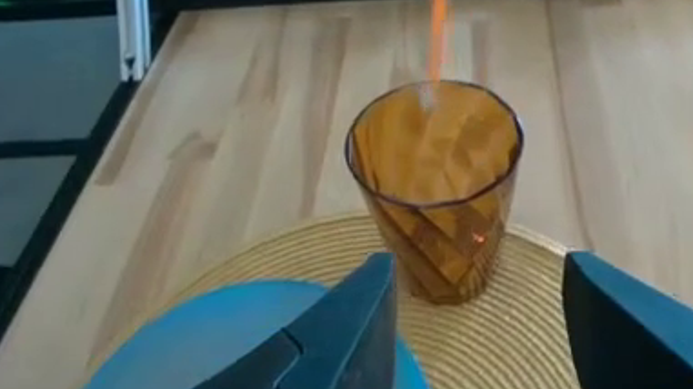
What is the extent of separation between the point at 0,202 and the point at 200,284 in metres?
1.581

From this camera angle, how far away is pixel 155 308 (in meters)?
0.402

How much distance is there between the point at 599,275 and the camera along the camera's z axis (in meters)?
0.090

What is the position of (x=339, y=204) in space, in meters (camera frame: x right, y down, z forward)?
(-0.004, 0.007, 0.428)

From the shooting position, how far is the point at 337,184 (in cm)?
44.1

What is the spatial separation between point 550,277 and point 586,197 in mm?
72

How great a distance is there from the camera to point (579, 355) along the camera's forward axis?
0.094 m

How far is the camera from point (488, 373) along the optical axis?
1.063ft

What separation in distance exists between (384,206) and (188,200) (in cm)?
22.4

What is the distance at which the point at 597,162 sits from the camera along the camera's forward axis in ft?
1.329

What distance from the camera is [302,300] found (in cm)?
30.9

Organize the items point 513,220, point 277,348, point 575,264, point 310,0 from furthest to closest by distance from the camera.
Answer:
point 310,0 > point 513,220 > point 575,264 > point 277,348

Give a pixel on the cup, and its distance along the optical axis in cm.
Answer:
(435,206), 26.6 cm

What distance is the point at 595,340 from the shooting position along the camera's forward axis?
8.7cm

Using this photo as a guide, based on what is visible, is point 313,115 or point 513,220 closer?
point 513,220

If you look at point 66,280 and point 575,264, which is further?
point 66,280

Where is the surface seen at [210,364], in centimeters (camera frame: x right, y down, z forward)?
(-6.8, 8.7, 32.0)

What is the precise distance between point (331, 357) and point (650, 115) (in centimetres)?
43.3
